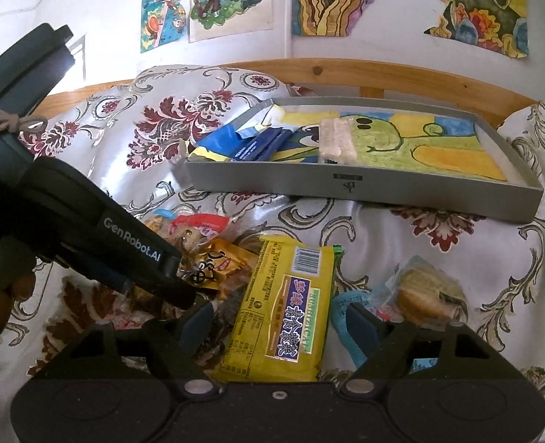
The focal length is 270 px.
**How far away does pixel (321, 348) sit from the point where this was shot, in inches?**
About 5.2 in.

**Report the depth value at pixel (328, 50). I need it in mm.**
About 504 mm.

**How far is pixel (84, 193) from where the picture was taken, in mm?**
About 90 mm.

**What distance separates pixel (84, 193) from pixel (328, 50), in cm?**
About 58.1 cm.

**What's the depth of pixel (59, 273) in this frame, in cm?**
About 17.0 cm.

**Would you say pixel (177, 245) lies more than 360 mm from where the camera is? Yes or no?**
No.

